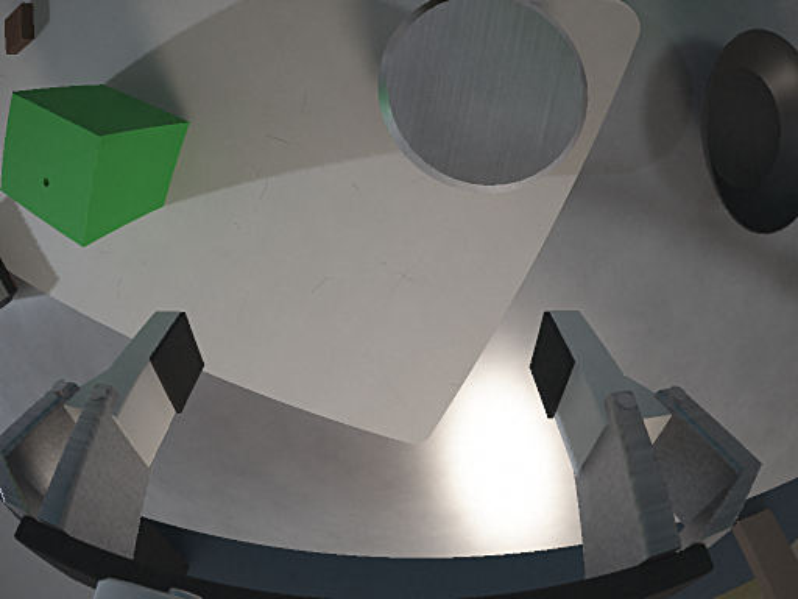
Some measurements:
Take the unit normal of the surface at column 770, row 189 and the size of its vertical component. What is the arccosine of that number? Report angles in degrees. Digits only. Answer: 46
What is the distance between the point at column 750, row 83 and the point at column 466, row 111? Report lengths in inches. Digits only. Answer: 7.2
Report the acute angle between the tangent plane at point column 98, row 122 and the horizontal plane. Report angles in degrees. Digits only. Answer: 90
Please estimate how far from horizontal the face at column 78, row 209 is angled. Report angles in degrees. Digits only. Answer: 2
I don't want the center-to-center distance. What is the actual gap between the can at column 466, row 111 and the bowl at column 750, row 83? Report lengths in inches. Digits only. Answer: 2.6
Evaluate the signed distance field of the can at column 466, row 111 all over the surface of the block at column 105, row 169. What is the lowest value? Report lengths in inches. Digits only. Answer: 4.0
